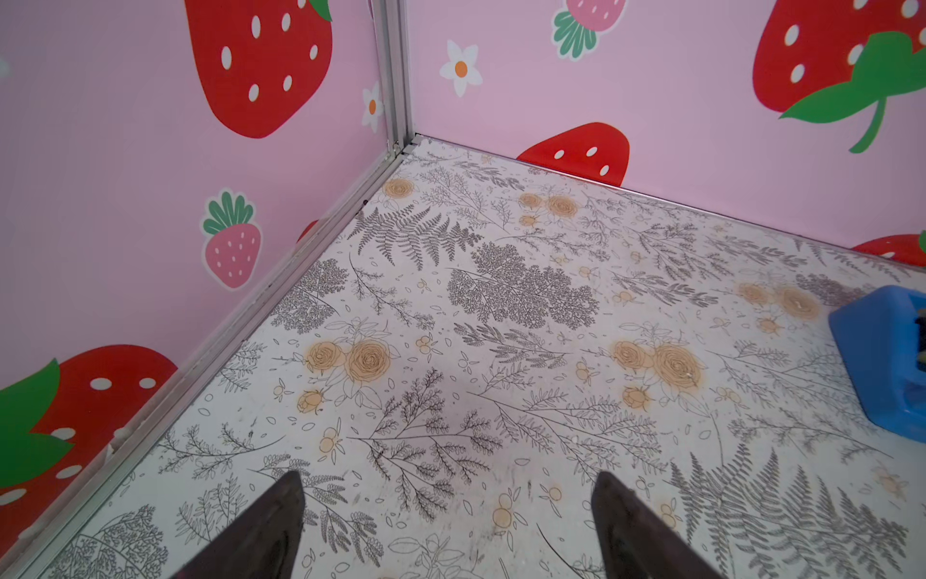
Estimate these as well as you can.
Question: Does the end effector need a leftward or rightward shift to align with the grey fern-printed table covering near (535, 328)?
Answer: right

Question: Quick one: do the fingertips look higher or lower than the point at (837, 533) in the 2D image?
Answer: higher

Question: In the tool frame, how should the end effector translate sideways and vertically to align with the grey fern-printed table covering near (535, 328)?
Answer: right 8 centimeters; down 7 centimeters

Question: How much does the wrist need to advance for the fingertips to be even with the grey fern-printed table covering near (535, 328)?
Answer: 20 centimeters

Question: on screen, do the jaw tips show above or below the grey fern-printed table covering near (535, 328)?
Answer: below

